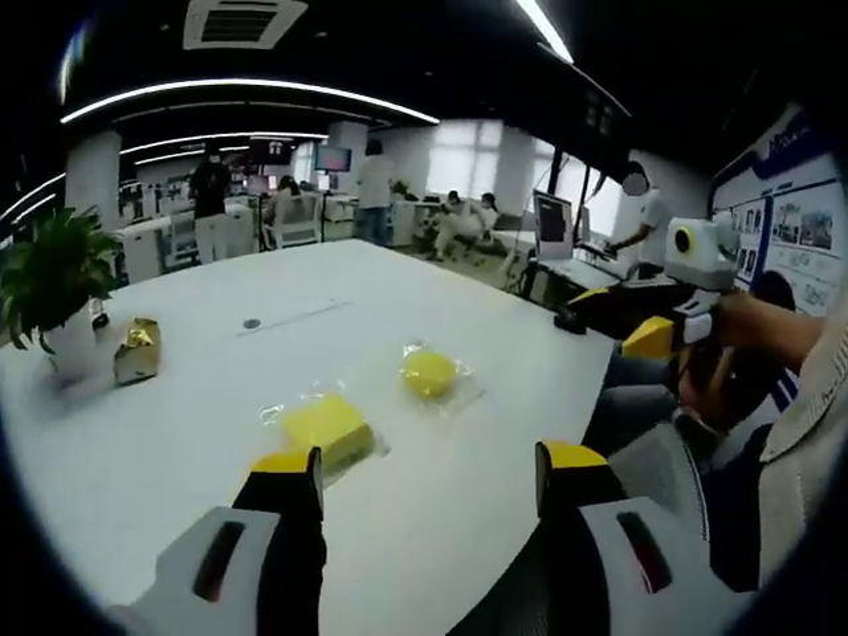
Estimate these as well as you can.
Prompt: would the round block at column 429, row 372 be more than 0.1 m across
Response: Nope

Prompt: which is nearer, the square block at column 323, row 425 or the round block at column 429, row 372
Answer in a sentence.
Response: Looking at the square block at column 323, row 425 and the round block at column 429, row 372, what sits nearer the lens is the square block.

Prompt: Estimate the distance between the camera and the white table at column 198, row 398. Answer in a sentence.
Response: Looking through the camera, the white table is about 0.303 m away.

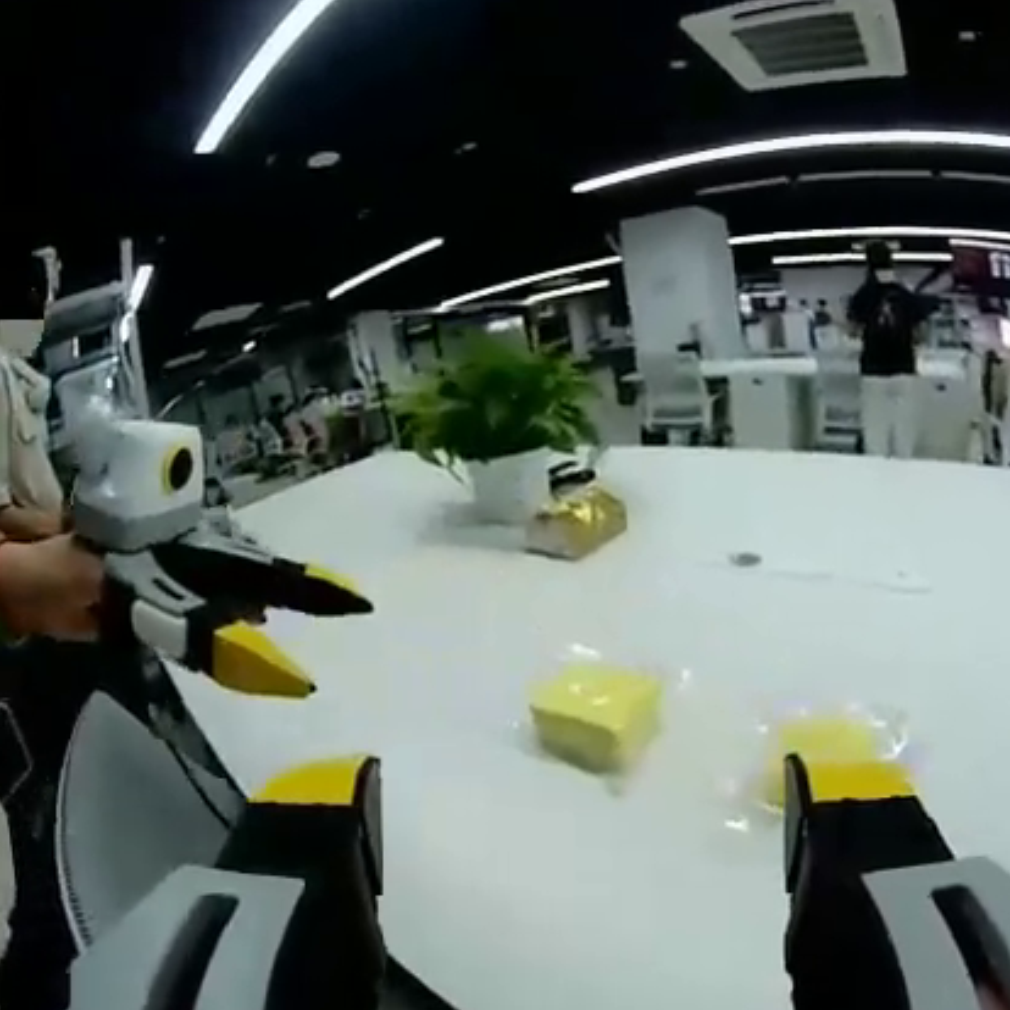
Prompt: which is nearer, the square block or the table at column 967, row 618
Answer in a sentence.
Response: Looking at the square block and the table, what sits nearer the lens is the square block.

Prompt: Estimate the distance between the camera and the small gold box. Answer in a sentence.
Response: Looking through the camera, the small gold box is about 0.746 m away.

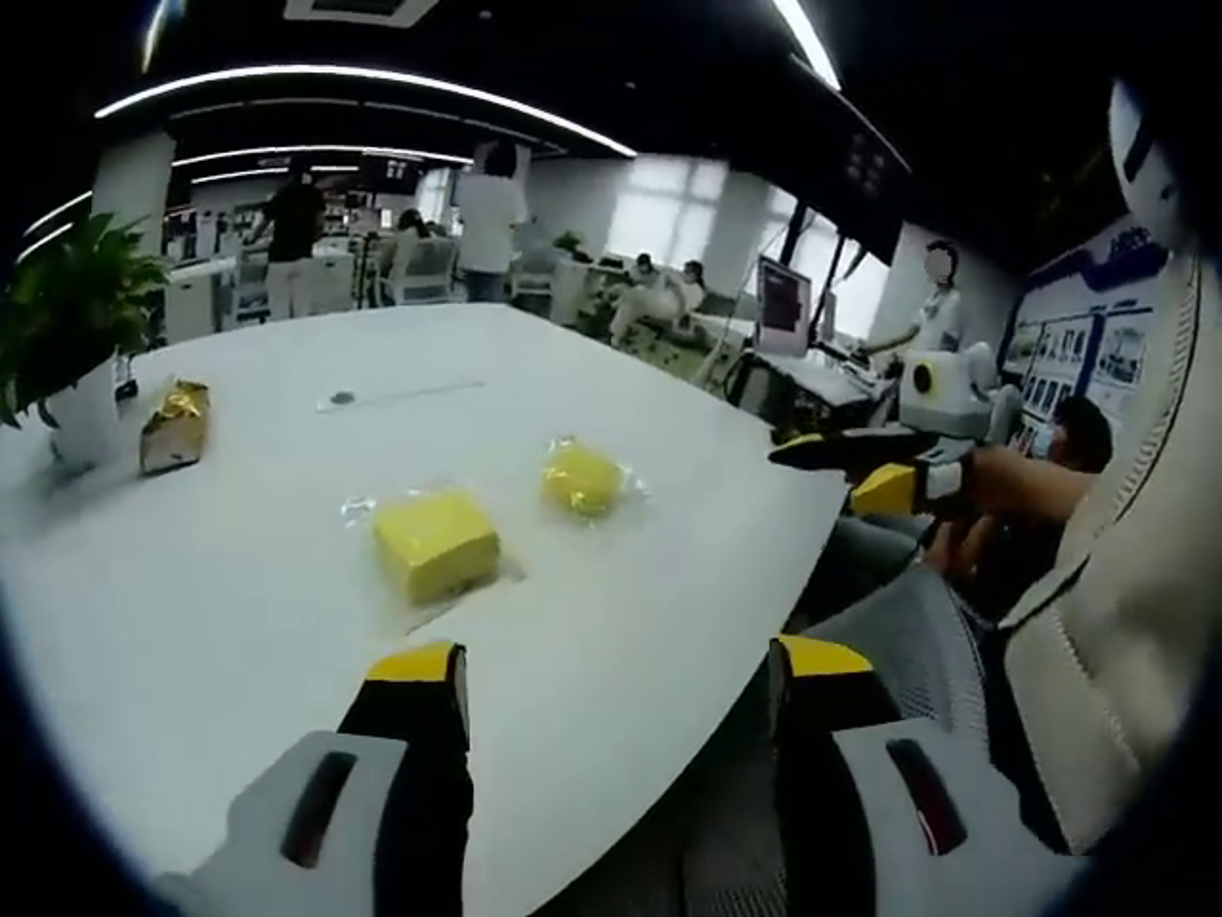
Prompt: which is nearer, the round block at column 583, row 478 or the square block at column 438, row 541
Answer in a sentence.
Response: Looking at the round block at column 583, row 478 and the square block at column 438, row 541, what sits nearer the lens is the square block.

